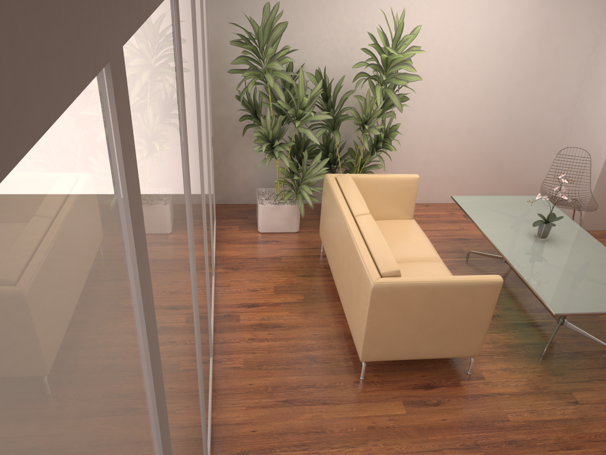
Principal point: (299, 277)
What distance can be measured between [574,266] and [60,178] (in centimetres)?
418

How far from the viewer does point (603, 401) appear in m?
3.55

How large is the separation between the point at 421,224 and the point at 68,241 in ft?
17.9

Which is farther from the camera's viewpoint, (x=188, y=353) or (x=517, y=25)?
(x=517, y=25)

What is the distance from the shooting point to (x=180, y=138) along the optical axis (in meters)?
1.59

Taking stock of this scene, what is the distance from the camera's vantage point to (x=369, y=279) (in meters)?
3.24

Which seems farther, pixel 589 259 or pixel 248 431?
pixel 589 259

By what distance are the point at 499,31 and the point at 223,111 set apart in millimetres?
2861

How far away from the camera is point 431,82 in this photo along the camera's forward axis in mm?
5396

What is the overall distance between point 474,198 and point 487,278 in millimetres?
1882

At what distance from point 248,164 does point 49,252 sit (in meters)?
5.37

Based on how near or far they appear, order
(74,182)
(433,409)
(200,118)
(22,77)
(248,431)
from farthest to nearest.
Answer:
(433,409)
(248,431)
(200,118)
(74,182)
(22,77)

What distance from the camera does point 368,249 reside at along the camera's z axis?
11.7ft

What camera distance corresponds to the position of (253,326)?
404 centimetres

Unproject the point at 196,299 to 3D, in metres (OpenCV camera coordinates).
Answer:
(-0.41, 0.08, 2.08)

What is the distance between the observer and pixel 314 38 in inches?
198

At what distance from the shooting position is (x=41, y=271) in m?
0.40

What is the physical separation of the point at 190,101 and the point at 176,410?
1313mm

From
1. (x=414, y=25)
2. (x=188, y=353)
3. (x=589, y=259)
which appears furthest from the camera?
(x=414, y=25)

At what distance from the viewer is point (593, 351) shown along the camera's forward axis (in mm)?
4010

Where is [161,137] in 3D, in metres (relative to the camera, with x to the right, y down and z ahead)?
(-0.30, -0.31, 1.14)

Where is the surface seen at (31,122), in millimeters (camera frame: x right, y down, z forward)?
(-188, -109, 366)

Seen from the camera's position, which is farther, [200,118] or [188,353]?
[200,118]
